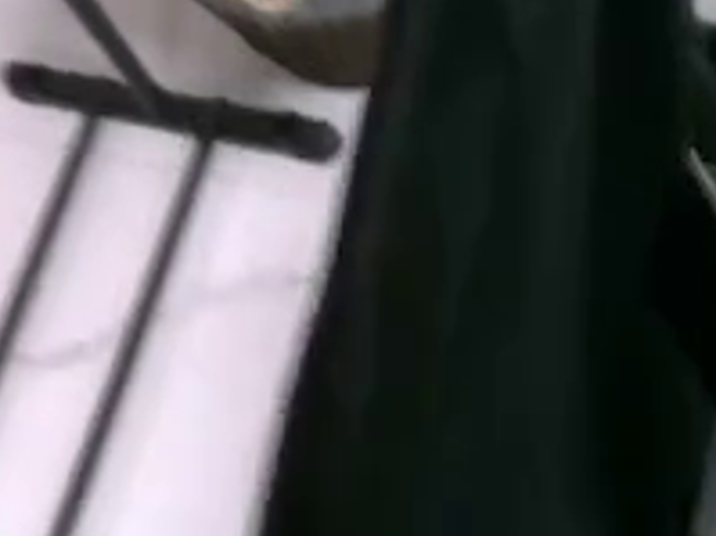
[request] Is the point at x=8, y=167 at less than 2 m from the camera?
(A) Yes (B) No
[reply] (A)
[request] Estimate the camera's range to the point at x=221, y=48.
(A) 2.79 m (B) 4.11 m (C) 1.29 m (D) 1.90 m
[reply] (C)
[request] If you measured straight from the point at x=221, y=48 to the point at x=214, y=145 with a ruler, what would you get?
(A) 0.12 m (B) 0.02 m (C) 0.04 m (D) 0.07 m
[reply] (A)
[request] How far does the camera sit from the point at x=160, y=386?
(A) 1.91 m (B) 5.18 m (C) 3.15 m (D) 1.16 m
[reply] (D)
[request] depth of the point at x=52, y=285
(A) 1.23 m (B) 1.77 m
[reply] (A)
[request] Find the distance between the point at x=102, y=170 and the camera.
(A) 1.27 m (B) 0.64 m
[reply] (A)
